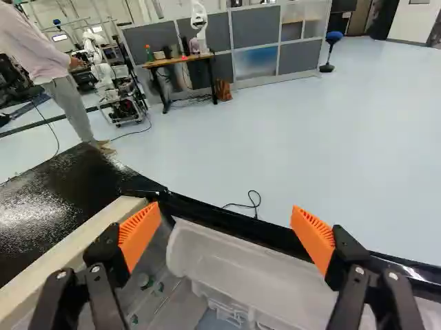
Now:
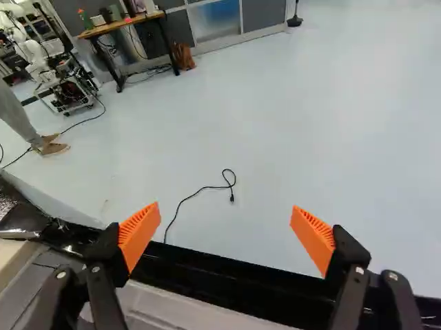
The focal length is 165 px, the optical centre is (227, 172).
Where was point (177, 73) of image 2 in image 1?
[215, 103]
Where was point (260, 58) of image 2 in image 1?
[292, 97]
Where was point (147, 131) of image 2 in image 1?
[183, 148]
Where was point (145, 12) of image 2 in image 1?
[199, 52]
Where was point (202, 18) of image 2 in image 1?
[243, 61]
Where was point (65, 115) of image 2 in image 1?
[117, 126]
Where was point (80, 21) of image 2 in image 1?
[145, 54]
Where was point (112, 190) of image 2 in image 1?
hidden
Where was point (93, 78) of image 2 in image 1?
[145, 99]
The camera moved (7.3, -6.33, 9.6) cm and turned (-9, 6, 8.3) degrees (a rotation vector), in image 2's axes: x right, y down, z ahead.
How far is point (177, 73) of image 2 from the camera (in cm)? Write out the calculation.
Same point in image 1: (215, 103)
Lens distortion: small
With the camera's turn undone = (215, 103) rotated by (9, -6, -8.3) degrees = (183, 73)
Parallax in x = 183 - 177 = 6 px, too small to triangulate
Depth by eye ~ 252.0 cm
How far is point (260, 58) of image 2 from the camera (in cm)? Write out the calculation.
Same point in image 1: (292, 97)
Lens distortion: small
With the camera's turn undone = (292, 97) rotated by (9, -6, -8.3) degrees = (264, 58)
Parallax in x = 264 - 260 = 4 px, too small to triangulate
Depth by eye ~ 244.5 cm
